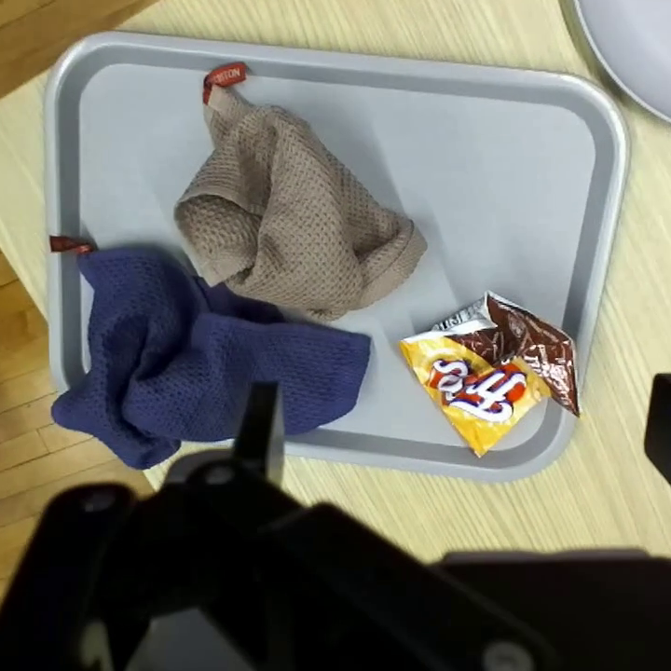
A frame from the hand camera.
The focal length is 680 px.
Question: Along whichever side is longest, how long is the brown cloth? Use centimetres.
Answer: Probably 16.1 centimeters.

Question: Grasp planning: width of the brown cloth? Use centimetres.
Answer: Looks like 10.6 centimeters.

